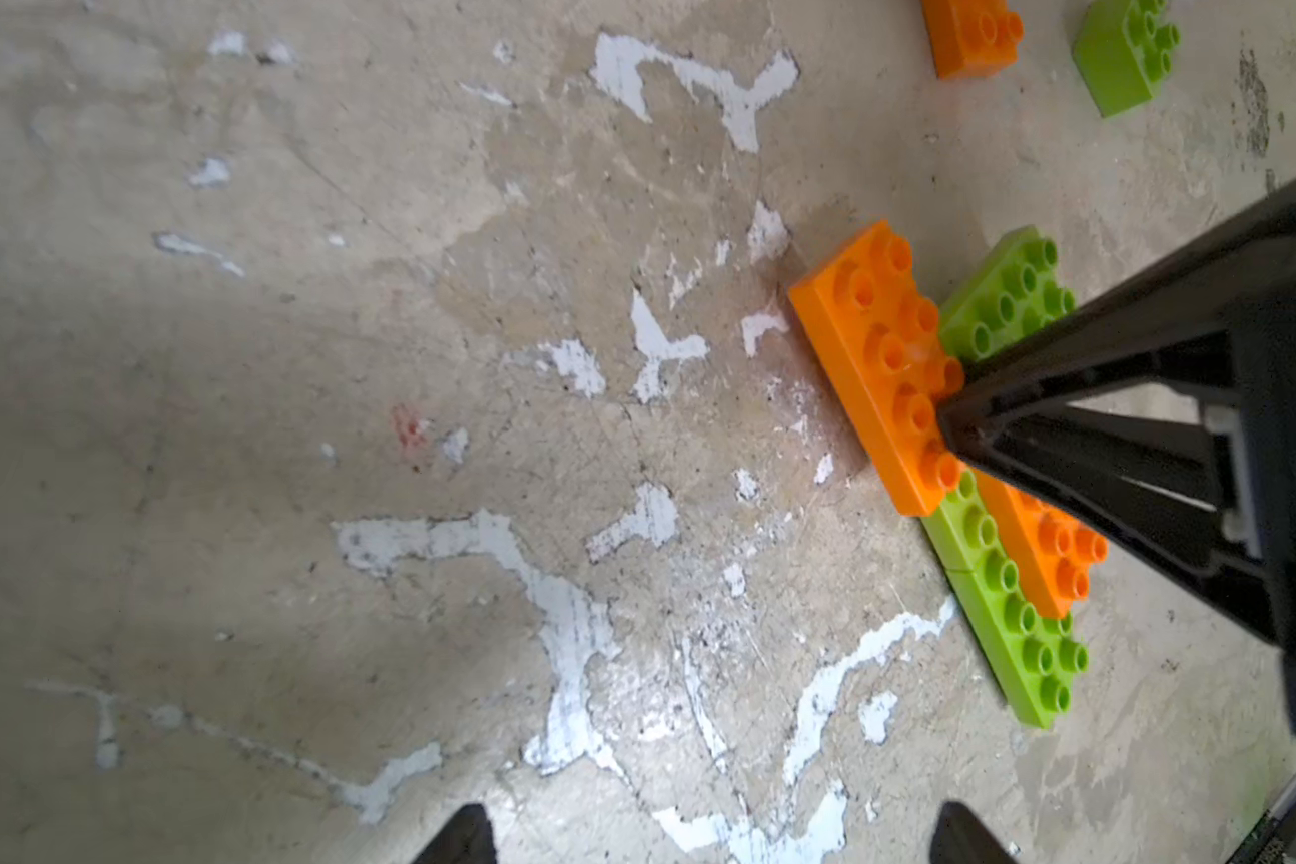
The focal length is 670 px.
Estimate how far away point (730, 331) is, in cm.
16.5
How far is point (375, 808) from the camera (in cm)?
11.8
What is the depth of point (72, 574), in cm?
9.6
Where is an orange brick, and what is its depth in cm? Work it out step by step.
Location: (871, 319)
Edge pixels: (839, 253), (956, 482)
Apparent span = sqrt((956 - 839)^2 + (482 - 253)^2) = 257 px
Physical span: about 6.2 cm
Distance from the camera = focal length * physical span / apparent span = 670 * 6.2 / 257 = 16.2 cm
